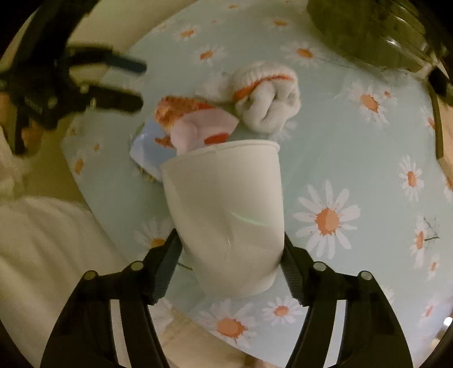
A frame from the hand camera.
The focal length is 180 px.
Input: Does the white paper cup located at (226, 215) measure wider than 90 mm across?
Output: nope
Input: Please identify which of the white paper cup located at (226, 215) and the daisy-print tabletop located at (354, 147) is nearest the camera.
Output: white paper cup
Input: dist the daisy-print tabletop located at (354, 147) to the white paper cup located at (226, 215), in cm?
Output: 14.3
